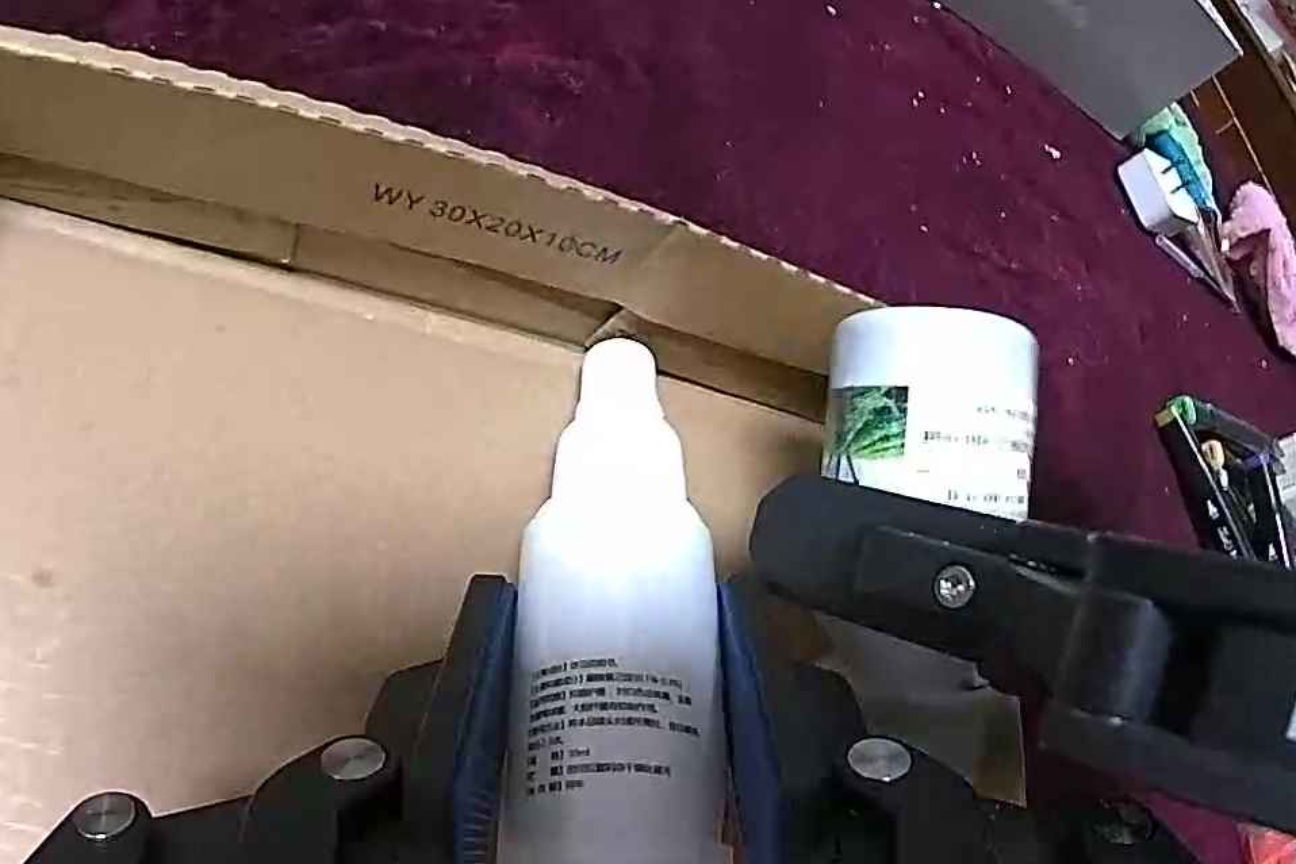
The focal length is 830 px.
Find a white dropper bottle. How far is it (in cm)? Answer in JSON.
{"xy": [616, 671], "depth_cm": 10.0}
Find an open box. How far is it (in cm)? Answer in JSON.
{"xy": [92, 454], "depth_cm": 10.8}
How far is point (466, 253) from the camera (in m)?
0.13
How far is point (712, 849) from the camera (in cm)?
9.6
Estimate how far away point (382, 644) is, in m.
0.12
